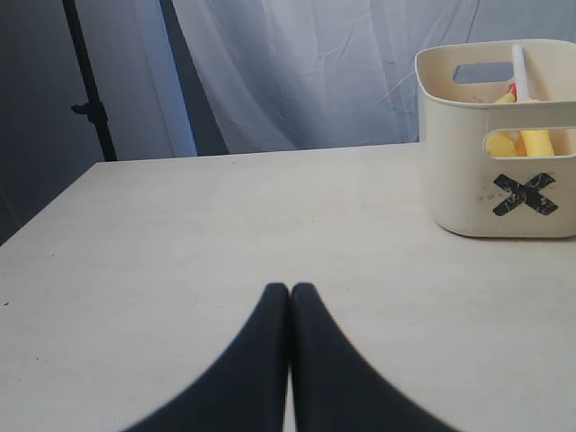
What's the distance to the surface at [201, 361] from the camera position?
35.1 cm

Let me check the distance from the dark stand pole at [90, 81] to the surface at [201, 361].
60.0 cm

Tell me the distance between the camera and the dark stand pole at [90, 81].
77.2 cm

